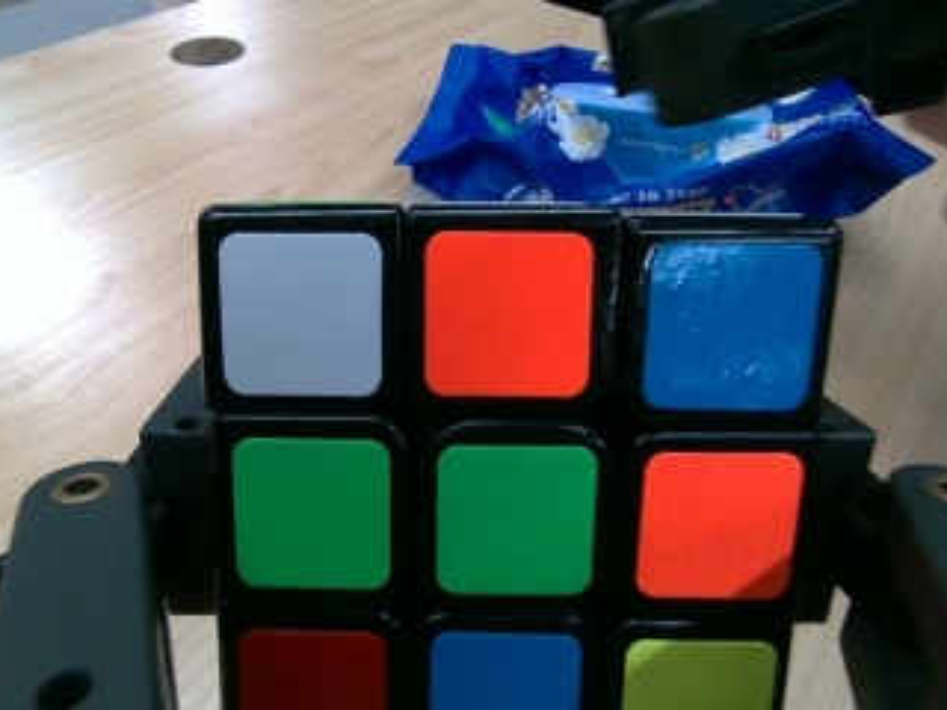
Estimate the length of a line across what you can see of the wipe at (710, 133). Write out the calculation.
True span ≈ 21.1 cm
Endpoints: (423, 119), (908, 143)
Apparent span = √((908 − 423)² + (143 − 119)²) = 486 px
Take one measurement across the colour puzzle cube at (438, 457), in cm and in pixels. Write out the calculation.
True span ≈ 6.8 cm
Endpoints: (214, 457), (818, 457)
Apparent span = 818 − 214 = 604 px
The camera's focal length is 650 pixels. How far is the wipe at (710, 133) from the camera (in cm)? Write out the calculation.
Distance from the camera = focal length × true span ÷ apparent span = 650 × 21.1 ÷ 486 = 28.2 cm
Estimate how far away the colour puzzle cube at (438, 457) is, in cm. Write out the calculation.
Distance from the camera = focal length × true span ÷ apparent span = 650 × 6.8 ÷ 604 = 7.3 cm
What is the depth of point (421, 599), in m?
0.07
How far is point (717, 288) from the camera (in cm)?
6.8
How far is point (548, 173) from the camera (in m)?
0.28
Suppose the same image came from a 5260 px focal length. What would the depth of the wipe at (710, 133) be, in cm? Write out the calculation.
Distance from the camera = focal length × true span ÷ apparent span = 5260 × 21.1 ÷ 486 = 228.4 cm
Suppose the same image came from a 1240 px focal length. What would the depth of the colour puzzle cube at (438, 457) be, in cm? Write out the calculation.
Distance from the camera = focal length × true span ÷ apparent span = 1240 × 6.8 ÷ 604 = 14.0 cm
